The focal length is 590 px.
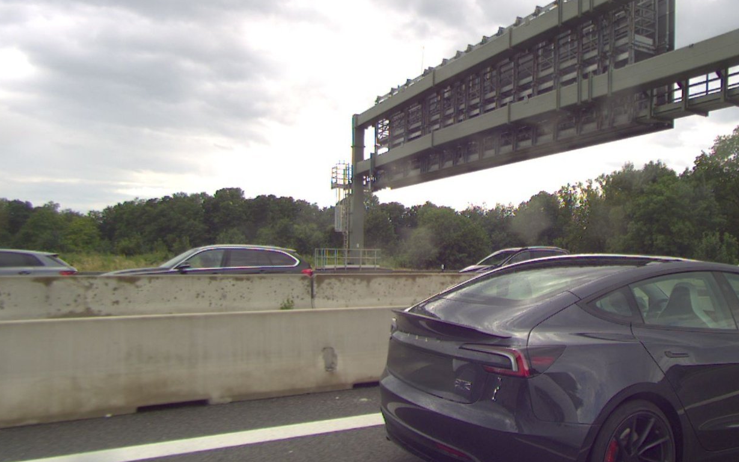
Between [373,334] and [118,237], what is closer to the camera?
[373,334]

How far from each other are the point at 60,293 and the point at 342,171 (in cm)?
2910

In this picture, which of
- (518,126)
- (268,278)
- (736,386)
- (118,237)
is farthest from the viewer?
(118,237)

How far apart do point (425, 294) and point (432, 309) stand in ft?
0.29

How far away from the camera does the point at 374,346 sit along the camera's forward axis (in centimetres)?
360

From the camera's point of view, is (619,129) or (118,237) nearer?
(619,129)

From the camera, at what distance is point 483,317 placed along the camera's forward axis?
281cm

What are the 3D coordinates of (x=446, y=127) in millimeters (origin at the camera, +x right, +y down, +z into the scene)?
(3582, -4564, 26936)

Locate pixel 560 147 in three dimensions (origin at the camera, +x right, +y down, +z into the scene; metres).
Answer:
(7.64, -3.21, 23.01)

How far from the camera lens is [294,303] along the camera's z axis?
10.7 meters

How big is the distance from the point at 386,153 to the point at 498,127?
9674 mm

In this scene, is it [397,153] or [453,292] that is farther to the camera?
[397,153]

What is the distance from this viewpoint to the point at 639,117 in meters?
18.3

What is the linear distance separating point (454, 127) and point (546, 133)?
5.43 metres

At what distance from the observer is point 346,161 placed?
37.7 meters

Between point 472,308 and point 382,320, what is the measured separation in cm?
99

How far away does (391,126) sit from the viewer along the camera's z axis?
3476cm

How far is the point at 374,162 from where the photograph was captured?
114ft

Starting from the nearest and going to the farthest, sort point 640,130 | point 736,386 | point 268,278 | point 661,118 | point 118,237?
point 736,386 < point 268,278 < point 661,118 < point 640,130 < point 118,237

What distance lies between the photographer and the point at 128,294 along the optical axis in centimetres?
961

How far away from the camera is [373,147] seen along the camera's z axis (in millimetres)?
37119

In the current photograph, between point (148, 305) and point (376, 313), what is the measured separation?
6847 mm

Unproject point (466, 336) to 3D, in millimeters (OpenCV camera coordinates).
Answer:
(472, 491, 2825)
